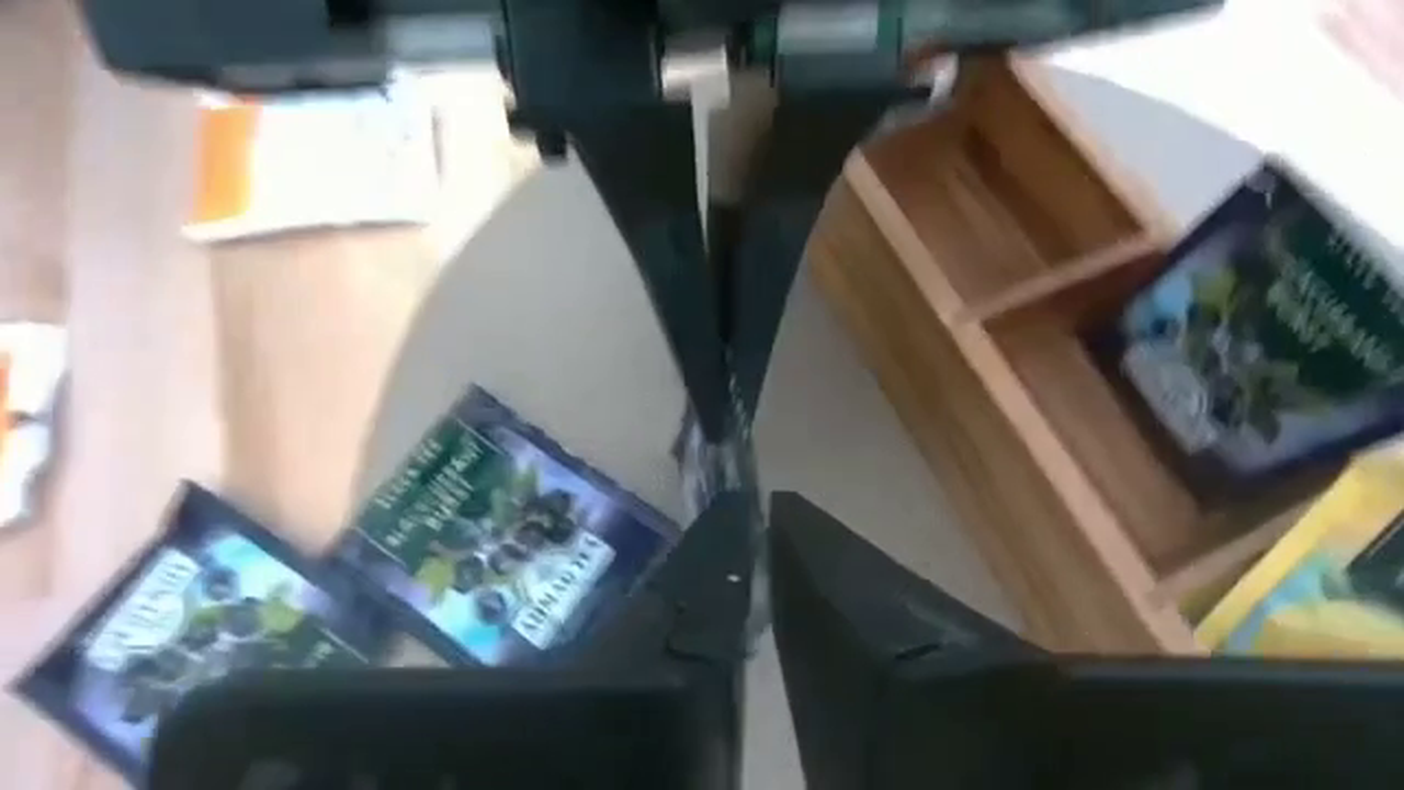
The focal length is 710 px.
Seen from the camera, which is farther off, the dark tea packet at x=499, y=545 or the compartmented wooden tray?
The compartmented wooden tray
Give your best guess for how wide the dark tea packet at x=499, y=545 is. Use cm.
Approx. 7.2 cm
